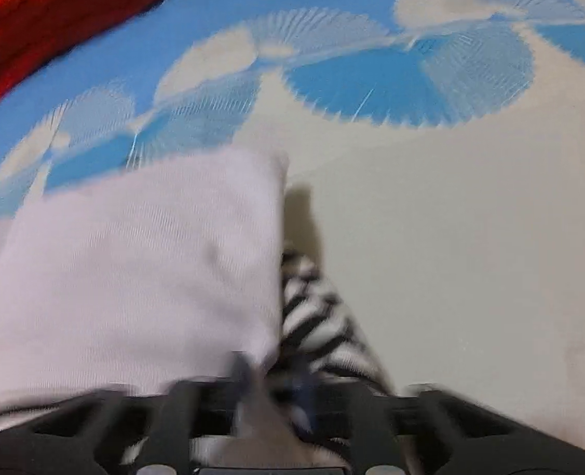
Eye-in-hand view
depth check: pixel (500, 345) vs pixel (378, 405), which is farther Farther: pixel (500, 345)
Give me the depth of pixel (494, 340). I'd say 0.181 m.
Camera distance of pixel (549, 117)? About 0.259 m from the camera.
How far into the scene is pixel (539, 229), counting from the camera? The camera is 0.209 m from pixel (539, 229).
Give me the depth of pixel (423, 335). Depth: 0.193 m.
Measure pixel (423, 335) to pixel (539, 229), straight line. They're about 0.105 m apart.
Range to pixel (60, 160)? I'd say 0.404 m.
